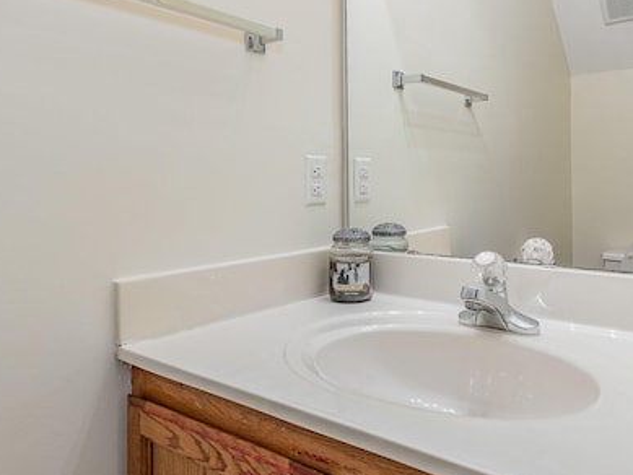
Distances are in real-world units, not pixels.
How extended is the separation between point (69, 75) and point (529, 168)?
33.2 inches

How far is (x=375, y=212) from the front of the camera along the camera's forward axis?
1.36 metres

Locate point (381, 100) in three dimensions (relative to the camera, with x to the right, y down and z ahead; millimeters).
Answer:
(167, -349, 1338)

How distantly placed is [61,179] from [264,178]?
396 mm

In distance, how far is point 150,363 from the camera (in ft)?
2.92

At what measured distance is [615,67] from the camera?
3.04 ft

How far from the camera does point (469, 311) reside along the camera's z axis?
3.23 feet

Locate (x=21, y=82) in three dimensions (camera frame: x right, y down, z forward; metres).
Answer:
(-0.42, -0.23, 0.83)

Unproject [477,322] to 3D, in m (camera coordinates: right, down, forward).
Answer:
(0.30, 0.16, 0.96)

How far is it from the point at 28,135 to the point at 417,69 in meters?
0.85

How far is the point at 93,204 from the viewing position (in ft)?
3.00

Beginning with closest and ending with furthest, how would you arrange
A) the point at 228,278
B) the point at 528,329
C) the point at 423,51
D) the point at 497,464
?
the point at 497,464 → the point at 528,329 → the point at 228,278 → the point at 423,51

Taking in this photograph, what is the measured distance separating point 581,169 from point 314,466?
0.71 m

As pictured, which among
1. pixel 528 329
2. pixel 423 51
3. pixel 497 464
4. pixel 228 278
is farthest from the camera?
pixel 423 51

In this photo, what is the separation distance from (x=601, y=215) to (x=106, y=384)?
923 millimetres

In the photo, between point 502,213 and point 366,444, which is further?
point 502,213

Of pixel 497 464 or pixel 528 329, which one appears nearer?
pixel 497 464

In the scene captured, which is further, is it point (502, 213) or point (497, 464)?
point (502, 213)

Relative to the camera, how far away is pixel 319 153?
1.28 meters

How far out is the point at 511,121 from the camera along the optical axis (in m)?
1.09

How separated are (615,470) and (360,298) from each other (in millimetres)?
752

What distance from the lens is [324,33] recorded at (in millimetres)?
1277

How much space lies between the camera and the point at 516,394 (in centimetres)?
88
